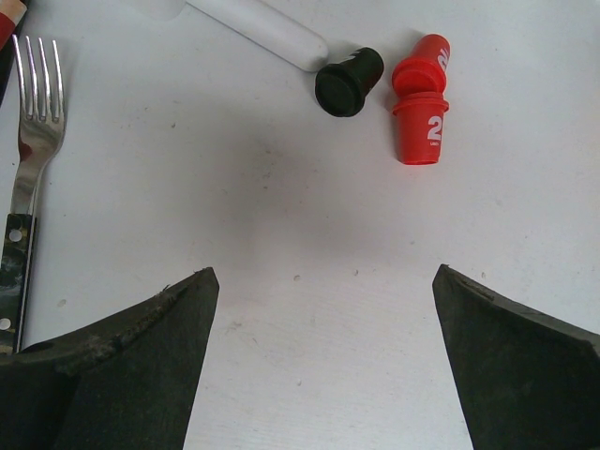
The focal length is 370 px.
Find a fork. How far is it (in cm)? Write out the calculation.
Position in the image: (42, 121)
Opposite edges: (27, 294), (41, 38)
Apparent size = √((41 − 27)² + (294 − 38)²) = 256 px
Actual size ≈ 14.6 cm
Depth = focal length × actual size ÷ apparent size = 370 × 14.6 ÷ 256 = 21.1 cm
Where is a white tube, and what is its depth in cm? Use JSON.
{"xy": [257, 21], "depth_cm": 23.9}
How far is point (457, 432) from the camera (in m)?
0.239
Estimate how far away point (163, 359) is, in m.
0.094
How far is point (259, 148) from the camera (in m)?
0.240
